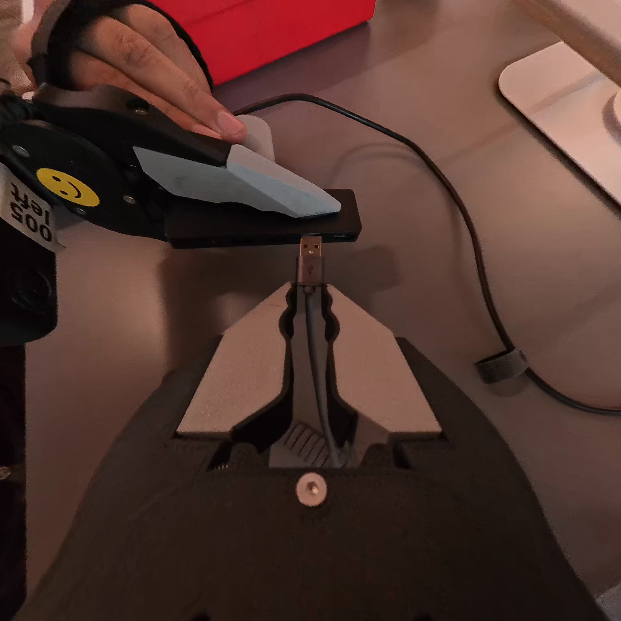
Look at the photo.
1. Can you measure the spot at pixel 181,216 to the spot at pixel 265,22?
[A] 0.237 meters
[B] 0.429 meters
[A]
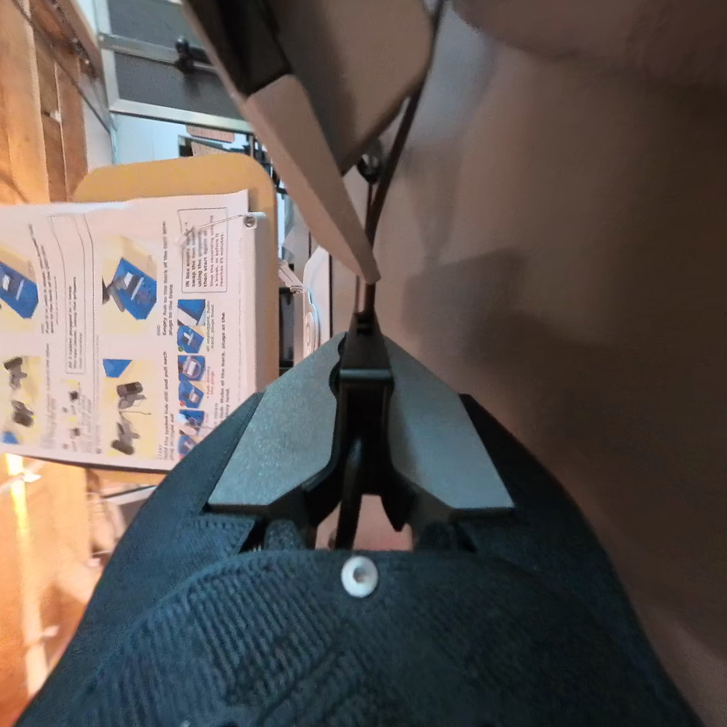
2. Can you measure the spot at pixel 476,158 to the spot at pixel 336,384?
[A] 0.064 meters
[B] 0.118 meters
[B]
